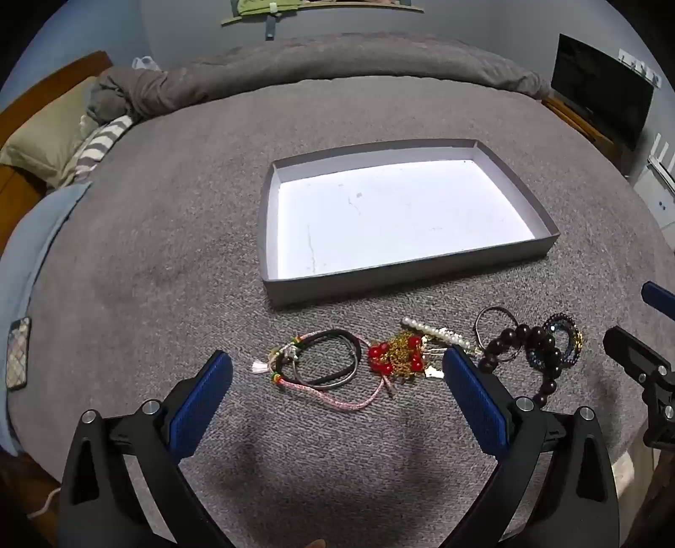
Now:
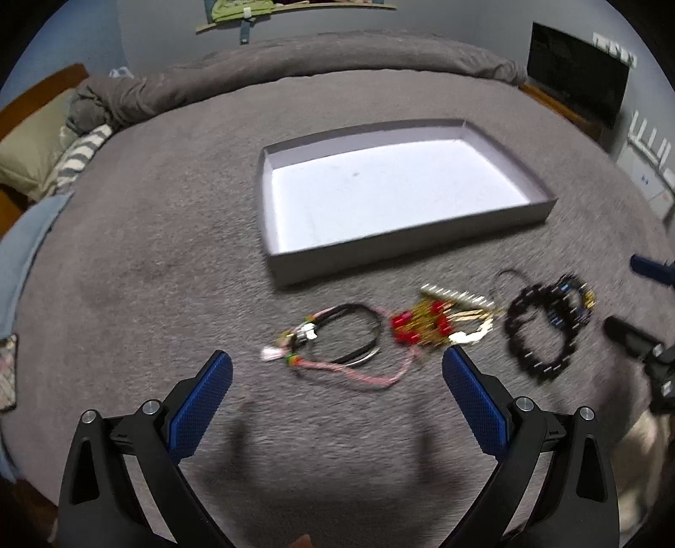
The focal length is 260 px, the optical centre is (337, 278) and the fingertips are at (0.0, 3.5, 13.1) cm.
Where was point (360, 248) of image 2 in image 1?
[351, 278]
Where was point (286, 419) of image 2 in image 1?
[266, 426]
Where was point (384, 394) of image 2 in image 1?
[352, 416]
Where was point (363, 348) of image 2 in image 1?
[340, 372]
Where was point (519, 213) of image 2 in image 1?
[516, 249]
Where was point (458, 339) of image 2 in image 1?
[431, 373]
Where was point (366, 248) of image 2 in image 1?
[357, 278]
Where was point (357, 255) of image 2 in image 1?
[348, 284]
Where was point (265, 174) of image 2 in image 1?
[271, 189]
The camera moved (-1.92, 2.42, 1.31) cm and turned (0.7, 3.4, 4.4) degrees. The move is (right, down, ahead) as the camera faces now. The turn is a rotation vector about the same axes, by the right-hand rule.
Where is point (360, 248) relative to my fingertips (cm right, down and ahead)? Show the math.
In image 1: (351, 278)
Lens distortion: small
Corrected for the turn = (351, 278) rotated by (-0.7, -3.4, -4.4) degrees = (336, 281)
Shift in y = 281 - 248 = 33 px
Pixels from centre = 281 - 278 = 3 px
Depth = (focal length * move down - pixels from centre * move ahead) / shift = (260 * 2.42 - 3 * 1.31) / 33 = (629.2 - 3.93) / 33 = 625.27 / 33 = 18.9 cm
Right of the camera = (x - centre x) * depth / focal length = (360 - 337) * 18.9 / 260 = 1.7 cm
Down from the camera = (y - centre y) * depth / focal length = (248 - 278) * 18.9 / 260 = -2.2 cm
From the fingertips = (right, down, depth) - fingertips = (1.7, -2.2, 18.9) - (0.0, 3.5, 13.1) = (1.7, -5.7, 5.8) cm
Between the fingers? no
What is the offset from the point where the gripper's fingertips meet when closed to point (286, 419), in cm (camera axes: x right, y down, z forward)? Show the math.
In image 1: (266, 426)
Lens distortion: too large to triangulate
Depth by eye ~ 14.0 cm
Right of the camera ~ -3.1 cm
Down from the camera ~ 8.6 cm
From the fingertips = (right, down, depth) - fingertips = (-3.1, 8.6, 14.0) - (0.0, 3.5, 13.1) = (-3.1, 5.1, 0.9) cm
Between the fingers? no
